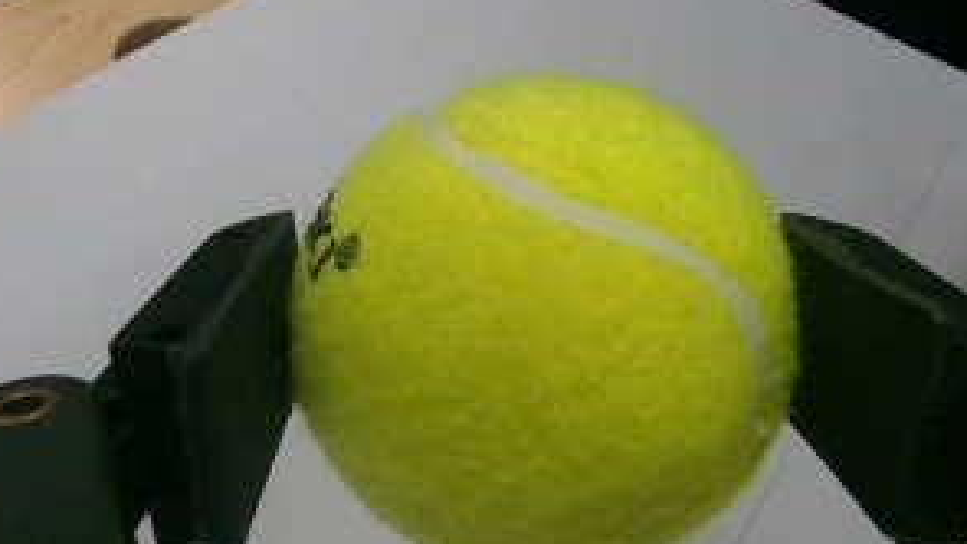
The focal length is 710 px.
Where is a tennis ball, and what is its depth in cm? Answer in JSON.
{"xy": [542, 316], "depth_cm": 8.0}
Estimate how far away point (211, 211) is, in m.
0.256
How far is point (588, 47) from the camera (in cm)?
33.8
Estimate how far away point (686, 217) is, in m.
0.085
